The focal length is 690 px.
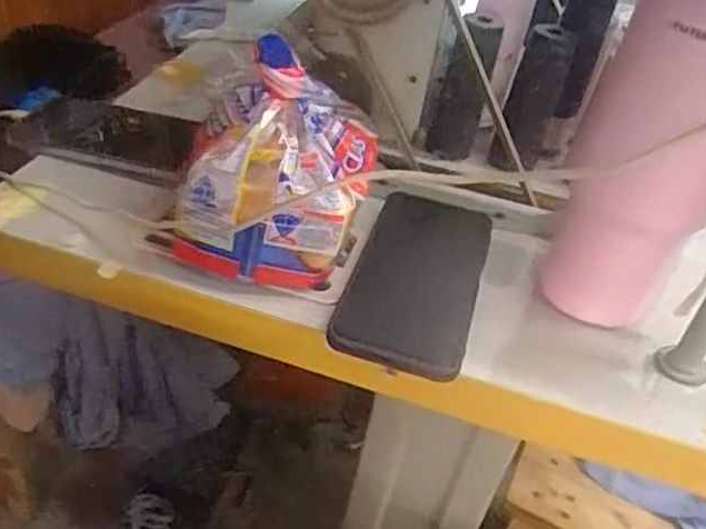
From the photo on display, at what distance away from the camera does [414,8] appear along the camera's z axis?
496 millimetres

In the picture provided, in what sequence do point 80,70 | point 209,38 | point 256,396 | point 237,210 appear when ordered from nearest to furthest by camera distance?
point 237,210
point 209,38
point 80,70
point 256,396

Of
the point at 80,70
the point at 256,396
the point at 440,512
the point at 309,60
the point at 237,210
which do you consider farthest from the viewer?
the point at 256,396

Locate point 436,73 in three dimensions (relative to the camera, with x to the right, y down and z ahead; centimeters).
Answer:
(6.9, -15.8, 57.5)

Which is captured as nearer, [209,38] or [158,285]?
[158,285]

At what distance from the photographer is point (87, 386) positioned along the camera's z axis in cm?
84.9

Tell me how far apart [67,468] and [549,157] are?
917 millimetres

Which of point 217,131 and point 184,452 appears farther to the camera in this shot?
point 184,452

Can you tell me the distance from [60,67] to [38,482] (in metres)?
0.67

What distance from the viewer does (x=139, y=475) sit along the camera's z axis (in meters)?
1.14

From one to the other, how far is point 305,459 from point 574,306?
2.802 ft

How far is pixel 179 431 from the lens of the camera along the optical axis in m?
0.94

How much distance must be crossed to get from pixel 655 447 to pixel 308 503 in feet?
3.06

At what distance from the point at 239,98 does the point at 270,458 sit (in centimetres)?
89.0

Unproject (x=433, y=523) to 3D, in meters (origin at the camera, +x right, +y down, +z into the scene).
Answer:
(0.074, 0.242, 0.649)

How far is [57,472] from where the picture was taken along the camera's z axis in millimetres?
1103

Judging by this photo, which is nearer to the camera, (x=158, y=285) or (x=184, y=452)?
(x=158, y=285)

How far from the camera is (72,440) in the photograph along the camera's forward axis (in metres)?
0.90

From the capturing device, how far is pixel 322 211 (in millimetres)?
400

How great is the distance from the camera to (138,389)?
87.0 centimetres

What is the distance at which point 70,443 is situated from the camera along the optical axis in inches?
35.41

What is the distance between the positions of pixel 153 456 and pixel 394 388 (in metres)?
0.85

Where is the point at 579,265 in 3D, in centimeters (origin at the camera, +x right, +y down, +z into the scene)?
(13.8, 0.0, 42.9)
